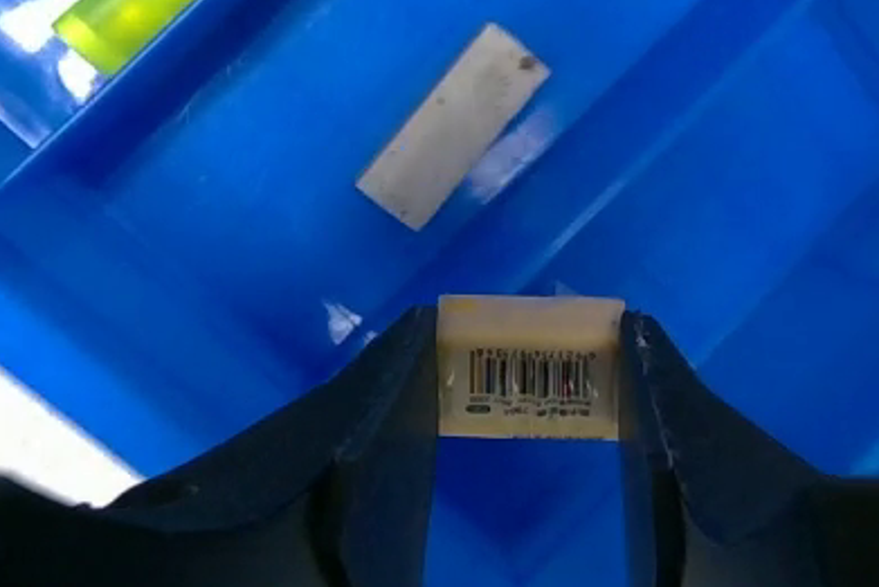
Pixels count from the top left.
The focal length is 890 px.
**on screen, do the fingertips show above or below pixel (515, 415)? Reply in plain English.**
The fingertips appear above pixel (515, 415) in the photo.

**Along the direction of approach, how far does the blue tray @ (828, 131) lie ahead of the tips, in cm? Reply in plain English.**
Roughly 11.2 cm.

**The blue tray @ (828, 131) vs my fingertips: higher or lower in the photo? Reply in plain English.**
In the photo, the blue tray @ (828, 131) appears higher than the fingertips.

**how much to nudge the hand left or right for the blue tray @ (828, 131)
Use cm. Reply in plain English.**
Maybe 8.5 cm right.

